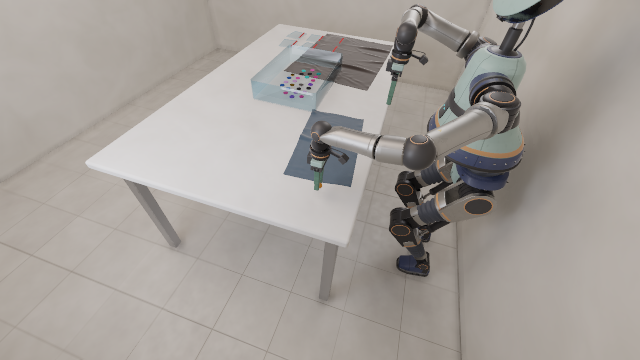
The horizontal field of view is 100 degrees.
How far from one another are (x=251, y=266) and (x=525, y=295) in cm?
129.9

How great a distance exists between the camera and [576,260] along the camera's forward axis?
79.3cm

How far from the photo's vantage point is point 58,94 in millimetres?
2119

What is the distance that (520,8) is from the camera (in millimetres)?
692

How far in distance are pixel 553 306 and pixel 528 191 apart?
47.4 cm

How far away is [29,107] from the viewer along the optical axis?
197.0 centimetres

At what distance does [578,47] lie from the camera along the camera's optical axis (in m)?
1.049

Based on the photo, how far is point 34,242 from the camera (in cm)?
162.2

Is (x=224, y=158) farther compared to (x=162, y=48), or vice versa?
(x=162, y=48)

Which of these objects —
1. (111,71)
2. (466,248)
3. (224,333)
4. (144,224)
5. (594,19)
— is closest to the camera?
(594,19)

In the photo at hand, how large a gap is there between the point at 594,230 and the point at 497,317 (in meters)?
0.547

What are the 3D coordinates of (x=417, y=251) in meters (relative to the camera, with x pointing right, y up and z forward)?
(0.520, -0.381, 1.434)

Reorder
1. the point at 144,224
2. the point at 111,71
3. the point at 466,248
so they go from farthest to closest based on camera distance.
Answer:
the point at 111,71 > the point at 144,224 > the point at 466,248

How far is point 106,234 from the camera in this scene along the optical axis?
1.680m

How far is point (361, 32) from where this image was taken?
303.9 centimetres

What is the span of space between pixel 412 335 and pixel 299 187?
995 mm

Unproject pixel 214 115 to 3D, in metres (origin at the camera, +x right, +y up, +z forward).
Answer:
(-0.524, 0.321, 1.337)

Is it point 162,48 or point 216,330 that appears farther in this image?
point 162,48

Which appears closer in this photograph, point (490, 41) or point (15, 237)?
point (490, 41)

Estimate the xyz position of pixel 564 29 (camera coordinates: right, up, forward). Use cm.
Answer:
(107.2, 66.0, 117.9)

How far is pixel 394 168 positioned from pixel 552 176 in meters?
1.244

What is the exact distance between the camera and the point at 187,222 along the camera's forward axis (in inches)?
69.57

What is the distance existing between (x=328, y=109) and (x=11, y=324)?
74.77 inches
